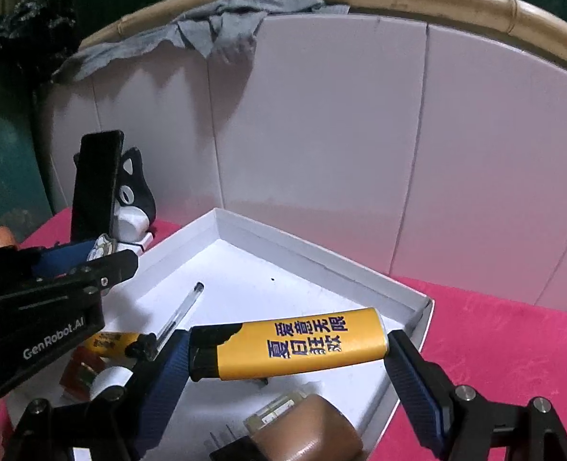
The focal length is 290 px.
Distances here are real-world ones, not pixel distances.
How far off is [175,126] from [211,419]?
0.287 metres

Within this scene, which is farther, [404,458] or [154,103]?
[154,103]

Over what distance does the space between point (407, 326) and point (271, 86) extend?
246 millimetres

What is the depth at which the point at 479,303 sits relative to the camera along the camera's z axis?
0.252 m

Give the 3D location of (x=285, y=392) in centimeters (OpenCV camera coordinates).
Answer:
(0.1, 12.0, 19.5)

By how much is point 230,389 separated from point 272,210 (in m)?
0.185

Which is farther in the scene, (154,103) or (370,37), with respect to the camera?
(154,103)

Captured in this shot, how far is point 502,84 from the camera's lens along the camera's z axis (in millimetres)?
165

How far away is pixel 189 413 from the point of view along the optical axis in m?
0.178

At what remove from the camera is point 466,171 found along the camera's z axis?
216 mm

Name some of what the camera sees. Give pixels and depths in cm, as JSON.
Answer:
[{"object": "brown cylinder", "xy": [310, 437], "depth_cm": 12.8}, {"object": "pen", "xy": [181, 308], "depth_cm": 26.0}, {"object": "tray", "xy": [315, 250], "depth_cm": 27.4}, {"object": "yellow lighter", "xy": [301, 344], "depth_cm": 10.2}]

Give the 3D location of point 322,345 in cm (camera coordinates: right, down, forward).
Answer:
(1.4, 4.2, 10.2)

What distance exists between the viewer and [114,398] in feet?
0.202

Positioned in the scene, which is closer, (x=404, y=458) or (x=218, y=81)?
(x=404, y=458)

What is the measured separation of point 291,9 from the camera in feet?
0.679

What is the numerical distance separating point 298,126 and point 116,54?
0.238 meters

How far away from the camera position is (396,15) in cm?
19.5

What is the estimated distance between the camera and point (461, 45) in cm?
16.4
